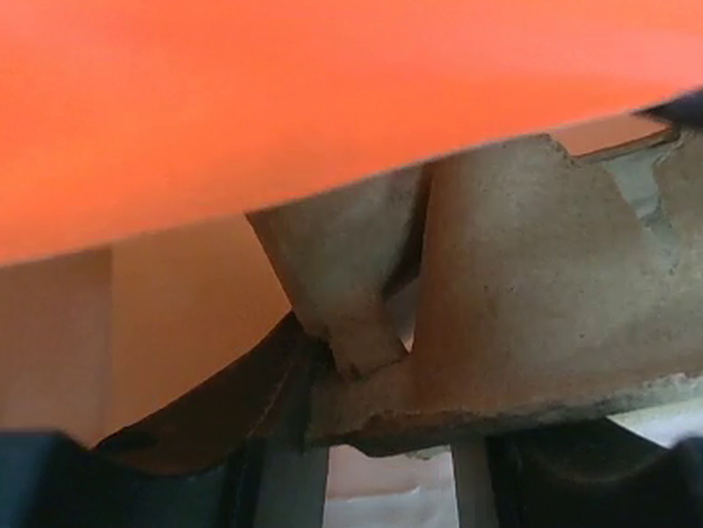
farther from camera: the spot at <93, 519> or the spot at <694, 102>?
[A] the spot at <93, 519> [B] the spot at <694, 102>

[B]

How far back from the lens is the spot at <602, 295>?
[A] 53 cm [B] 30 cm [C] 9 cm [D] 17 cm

[C]

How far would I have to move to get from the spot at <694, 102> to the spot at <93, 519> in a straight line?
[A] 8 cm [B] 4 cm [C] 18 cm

[A]

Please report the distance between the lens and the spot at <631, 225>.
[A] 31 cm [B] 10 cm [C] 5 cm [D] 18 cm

[B]

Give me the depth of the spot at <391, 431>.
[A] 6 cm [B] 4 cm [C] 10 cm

[C]

